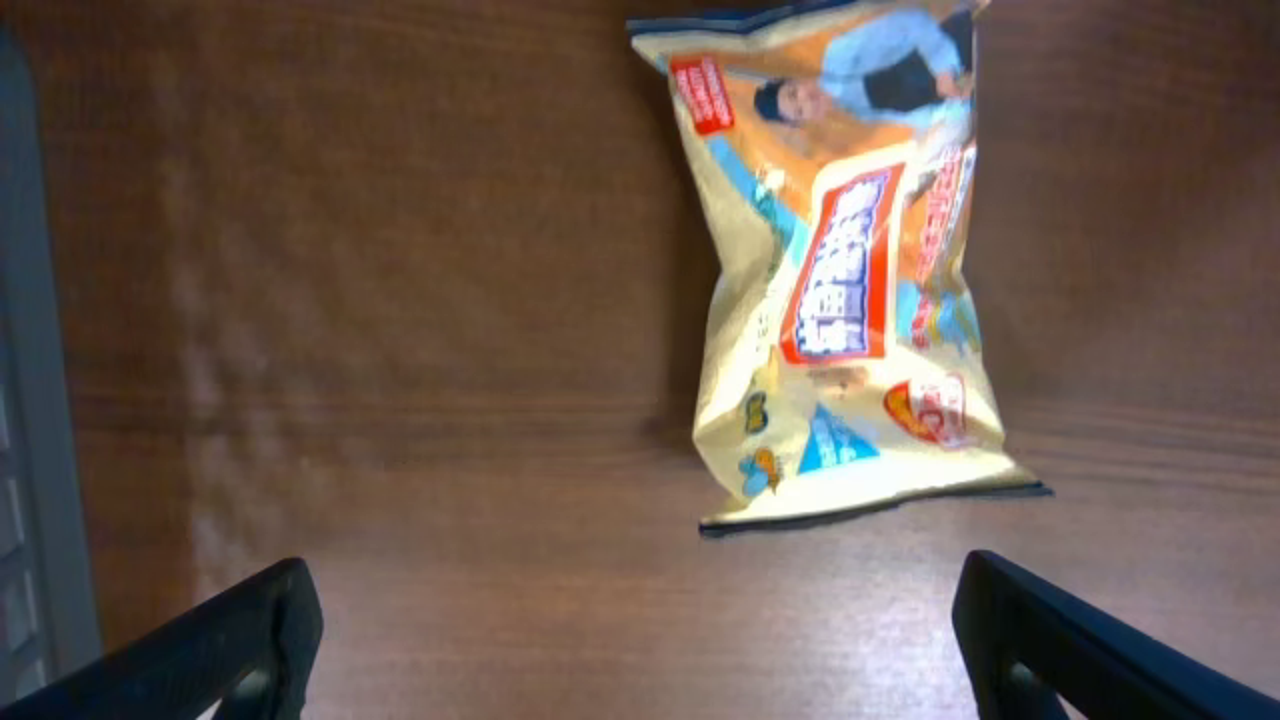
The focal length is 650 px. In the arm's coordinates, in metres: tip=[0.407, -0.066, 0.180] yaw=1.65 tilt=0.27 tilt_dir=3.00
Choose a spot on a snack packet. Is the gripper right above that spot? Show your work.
Snack packet: at (847, 423)
Going straight down, the gripper lands at: (613, 354)
Offset right in the picture ≈ 0.090 m
Offset up in the picture ≈ -0.019 m
Picture right, in the arm's axes = (cos(yaw), sin(yaw)) = (cos(1.65), sin(1.65)) = (-0.079, 0.997)
Picture up, in the arm's axes = (-sin(yaw), cos(yaw)) = (-0.997, -0.079)
Move = offset right * picture right + offset up * picture up = 0.090 * (-0.079, 0.997) + (-0.019) * (-0.997, -0.079) = (0.012, 0.091) m
New position = tip + move = (0.407, -0.066) + (0.012, 0.091) = (0.419, 0.025) m
Distance to move = sqrt(0.012^2 + 0.091^2) = 0.092 m
Lined up (within 0.02 m)? 0.092 >= 0.02, so no
